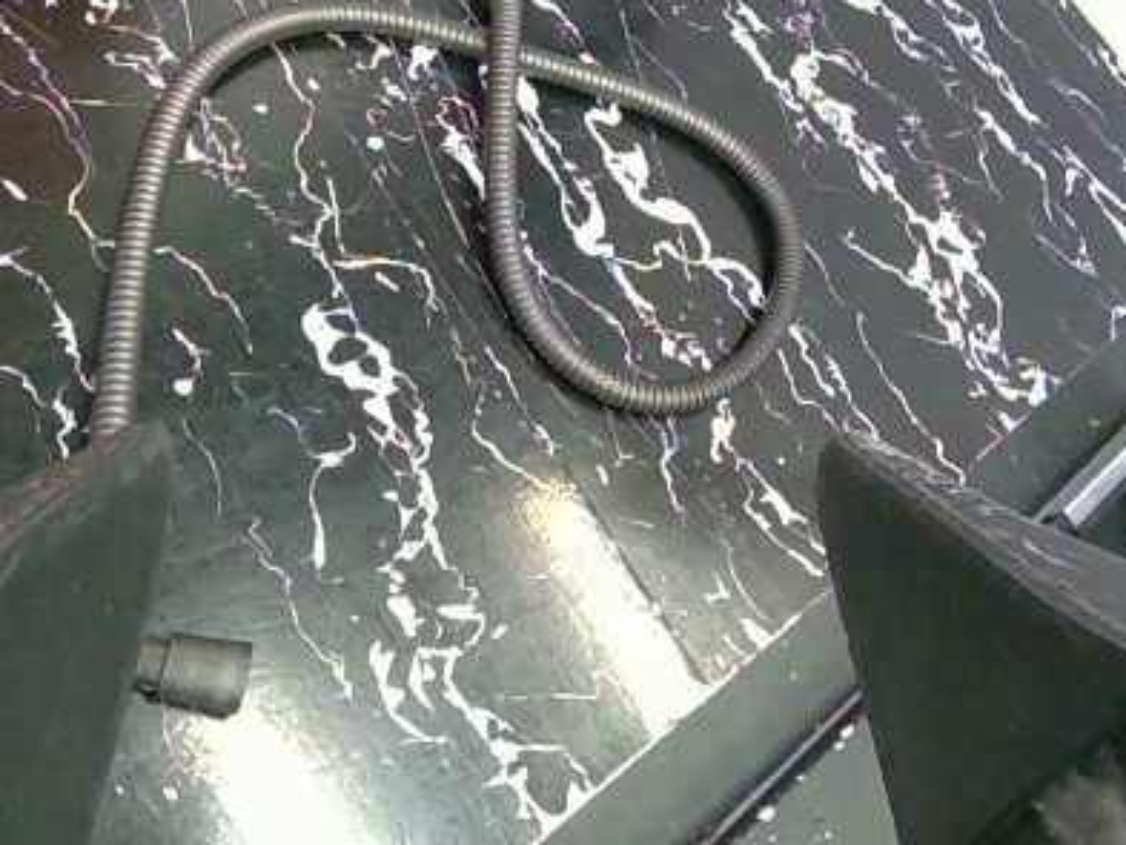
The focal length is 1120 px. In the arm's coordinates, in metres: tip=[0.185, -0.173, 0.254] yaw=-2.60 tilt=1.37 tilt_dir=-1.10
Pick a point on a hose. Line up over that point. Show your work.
Hose: pixel (502, 181)
Going straight down, the gripper lands at: (224, 699)
Offset right in the picture ≈ 0.091 m
Offset up in the picture ≈ 0.219 m
Picture right, in the arm's axes = (cos(yaw), sin(yaw)) = (cos(-2.60), sin(-2.60)) = (-0.857, -0.516)
Picture up, in the arm's axes = (-sin(yaw), cos(yaw)) = (0.516, -0.857)
Move = offset right * picture right + offset up * picture up = 0.091 * (-0.857, -0.516) + 0.219 * (0.516, -0.857) = (0.035, -0.235) m
Target = tip + move = (0.185, -0.173) + (0.035, -0.235) = (0.220, -0.408) m
Length of the move = sqrt(0.035^2 + (-0.235)^2) = 0.238 m
Lined up before the move (within 0.02 m)? 0.238 >= 0.02, so no
